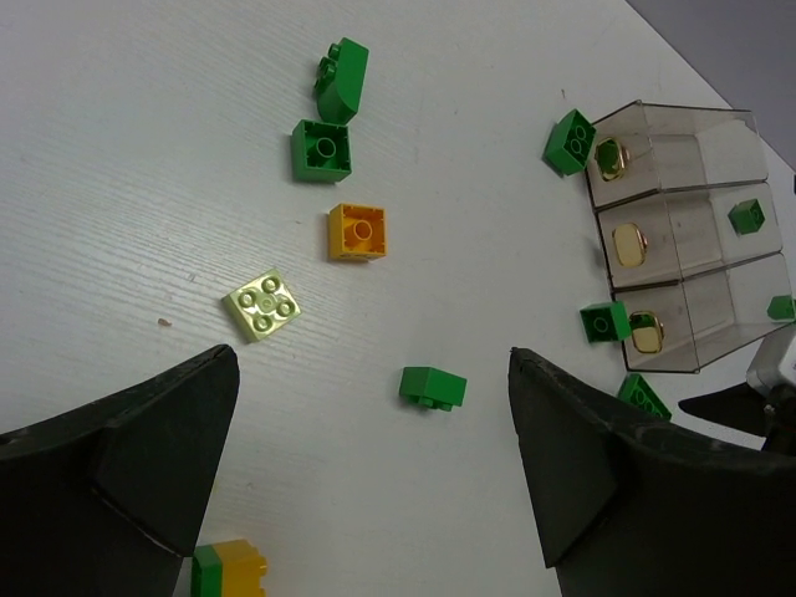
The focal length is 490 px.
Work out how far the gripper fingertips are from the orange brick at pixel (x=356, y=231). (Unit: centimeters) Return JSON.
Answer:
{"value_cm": 17.2}
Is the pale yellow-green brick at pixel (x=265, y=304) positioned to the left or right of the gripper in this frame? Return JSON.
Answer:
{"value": "left"}
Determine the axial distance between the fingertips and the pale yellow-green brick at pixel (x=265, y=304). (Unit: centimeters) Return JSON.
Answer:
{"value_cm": 9.4}
